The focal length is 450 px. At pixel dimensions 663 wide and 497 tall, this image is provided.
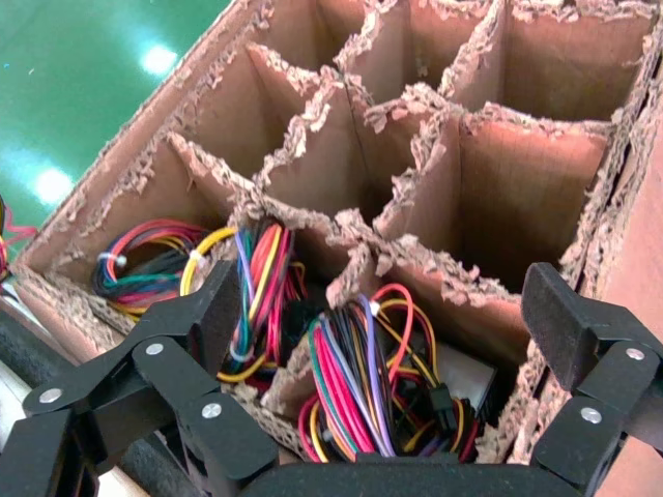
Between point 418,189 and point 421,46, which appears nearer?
point 418,189

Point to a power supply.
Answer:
[364, 387]

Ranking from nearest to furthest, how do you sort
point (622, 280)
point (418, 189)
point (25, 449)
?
point (25, 449), point (622, 280), point (418, 189)

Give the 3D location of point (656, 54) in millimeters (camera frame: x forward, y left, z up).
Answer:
(211, -159, 95)

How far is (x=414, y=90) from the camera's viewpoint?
10.14 inches

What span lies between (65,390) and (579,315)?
12.7 centimetres

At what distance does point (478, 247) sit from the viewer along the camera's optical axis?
0.328m

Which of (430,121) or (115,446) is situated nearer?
(115,446)

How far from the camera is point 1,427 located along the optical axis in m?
0.224

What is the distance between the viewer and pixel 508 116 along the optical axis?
0.742 ft

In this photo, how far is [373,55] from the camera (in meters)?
0.293

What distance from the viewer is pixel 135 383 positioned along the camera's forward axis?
4.09 inches

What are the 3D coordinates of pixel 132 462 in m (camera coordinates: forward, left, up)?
(0.278, 0.121, -0.130)

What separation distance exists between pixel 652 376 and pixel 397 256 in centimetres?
12.1

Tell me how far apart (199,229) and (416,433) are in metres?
0.196

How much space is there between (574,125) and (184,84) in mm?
228

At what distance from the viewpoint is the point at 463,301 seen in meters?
0.188

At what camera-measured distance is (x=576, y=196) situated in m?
0.243
